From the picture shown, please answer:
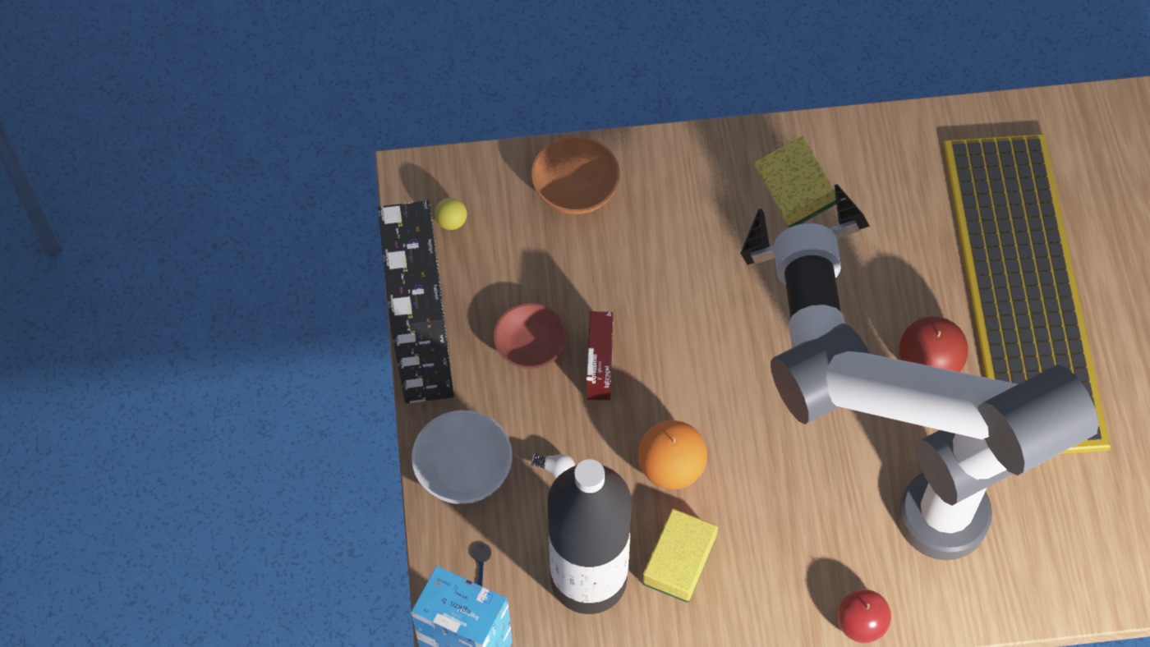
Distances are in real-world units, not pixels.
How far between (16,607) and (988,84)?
75.40 inches

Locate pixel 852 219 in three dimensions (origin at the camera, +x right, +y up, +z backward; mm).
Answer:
(309, 116, -2263)

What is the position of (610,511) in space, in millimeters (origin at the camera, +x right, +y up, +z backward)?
(37, -193, -2089)

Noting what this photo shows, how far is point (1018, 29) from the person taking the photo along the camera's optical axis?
3736mm

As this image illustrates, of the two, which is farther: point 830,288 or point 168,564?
point 168,564

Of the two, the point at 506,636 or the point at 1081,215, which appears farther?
the point at 1081,215

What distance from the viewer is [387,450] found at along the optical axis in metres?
3.362

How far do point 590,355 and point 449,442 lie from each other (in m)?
0.195

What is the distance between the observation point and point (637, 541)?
2349 millimetres

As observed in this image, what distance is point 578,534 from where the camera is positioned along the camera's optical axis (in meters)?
2.098

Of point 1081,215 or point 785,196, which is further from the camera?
point 1081,215

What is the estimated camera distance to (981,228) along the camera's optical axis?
8.250 feet

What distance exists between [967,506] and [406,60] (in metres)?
1.779

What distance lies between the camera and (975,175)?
2.549 metres

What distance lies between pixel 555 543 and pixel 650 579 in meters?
0.182

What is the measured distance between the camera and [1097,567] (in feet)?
7.651

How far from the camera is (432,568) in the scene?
2.335 meters
